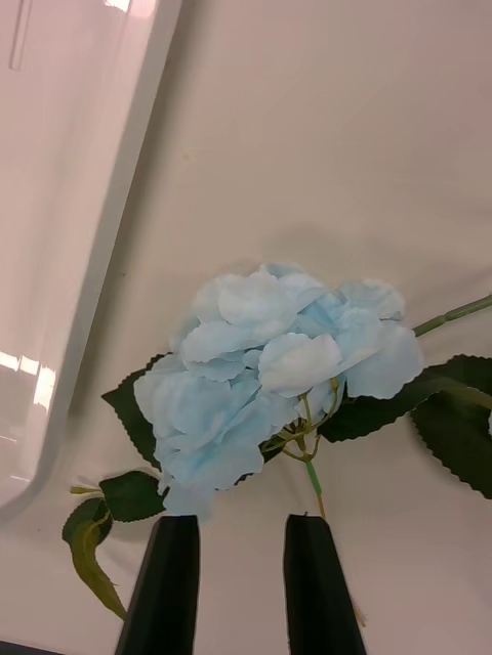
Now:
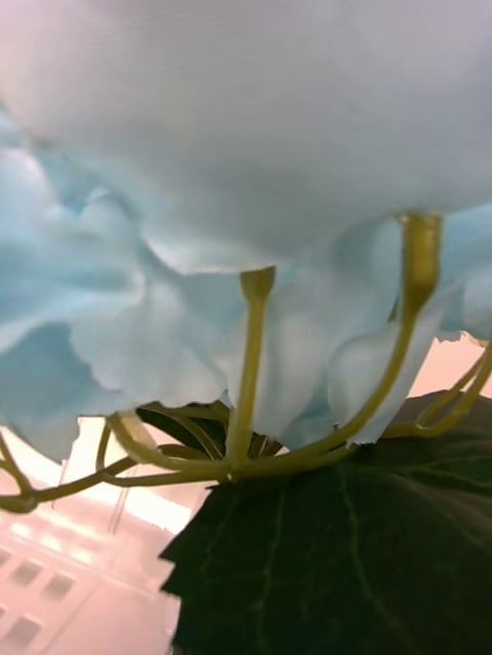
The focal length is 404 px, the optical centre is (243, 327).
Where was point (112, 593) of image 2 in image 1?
out of view
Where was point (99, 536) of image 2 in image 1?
out of view
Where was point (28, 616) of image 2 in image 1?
out of view
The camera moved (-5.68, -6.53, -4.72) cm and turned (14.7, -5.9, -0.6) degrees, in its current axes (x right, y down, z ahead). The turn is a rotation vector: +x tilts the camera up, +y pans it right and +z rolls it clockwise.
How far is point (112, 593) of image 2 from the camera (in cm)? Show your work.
Same point in image 1: out of view, so can't triangulate
Depth by eye ≈ 28.4 cm
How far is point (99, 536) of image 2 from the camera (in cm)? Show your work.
Same point in image 1: out of view, so can't triangulate
Depth by eye ≈ 29.8 cm
